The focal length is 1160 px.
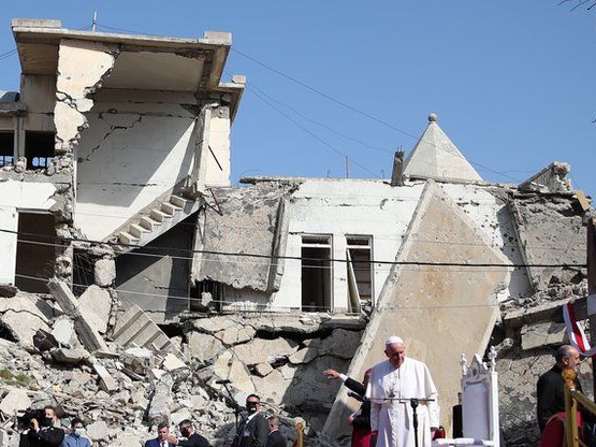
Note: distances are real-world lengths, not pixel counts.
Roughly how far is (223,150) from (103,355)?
10.7 m

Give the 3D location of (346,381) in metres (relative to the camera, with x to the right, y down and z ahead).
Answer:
(0.48, 1.56, 11.42)

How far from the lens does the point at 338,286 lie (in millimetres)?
32091

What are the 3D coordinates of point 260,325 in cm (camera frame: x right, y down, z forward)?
(-97, 264, 3039)

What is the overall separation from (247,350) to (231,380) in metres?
2.32

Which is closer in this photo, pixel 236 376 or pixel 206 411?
pixel 206 411

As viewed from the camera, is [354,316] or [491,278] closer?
[491,278]

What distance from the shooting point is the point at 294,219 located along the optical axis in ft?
106

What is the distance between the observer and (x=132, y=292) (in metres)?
32.3

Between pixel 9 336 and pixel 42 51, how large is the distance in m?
8.67

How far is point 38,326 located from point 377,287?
9.39 metres

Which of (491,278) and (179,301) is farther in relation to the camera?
(179,301)

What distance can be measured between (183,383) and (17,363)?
352 centimetres

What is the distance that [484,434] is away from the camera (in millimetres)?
11285

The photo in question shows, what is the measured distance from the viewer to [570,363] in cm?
972

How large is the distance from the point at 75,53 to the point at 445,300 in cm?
1367

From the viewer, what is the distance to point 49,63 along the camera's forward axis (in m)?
33.5

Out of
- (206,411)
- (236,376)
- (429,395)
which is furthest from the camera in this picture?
(236,376)

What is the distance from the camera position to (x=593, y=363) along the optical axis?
13579 mm

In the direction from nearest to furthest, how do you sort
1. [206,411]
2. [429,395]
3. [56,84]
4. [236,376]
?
[429,395]
[206,411]
[236,376]
[56,84]

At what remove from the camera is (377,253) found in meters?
32.4

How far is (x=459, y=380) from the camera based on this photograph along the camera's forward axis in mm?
22857

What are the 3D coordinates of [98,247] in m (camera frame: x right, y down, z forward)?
(-5.34, 0.65, 31.62)
